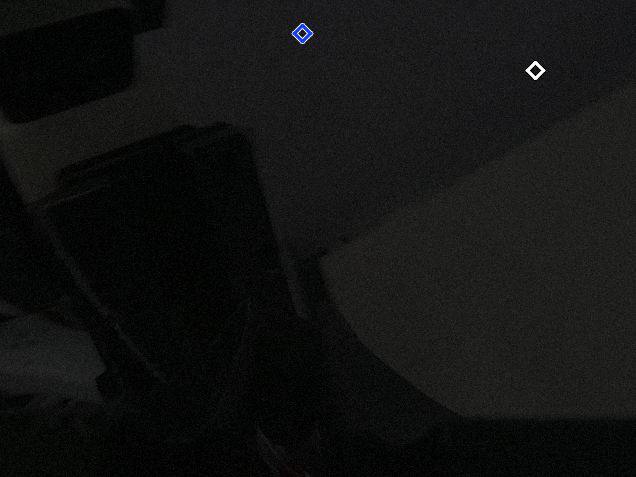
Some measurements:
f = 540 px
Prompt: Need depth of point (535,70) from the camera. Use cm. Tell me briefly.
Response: Close to 65.3 cm.

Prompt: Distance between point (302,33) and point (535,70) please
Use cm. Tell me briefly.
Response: About 28.6 cm.

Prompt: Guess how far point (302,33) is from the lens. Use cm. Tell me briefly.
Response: Approximately 58.5 cm.

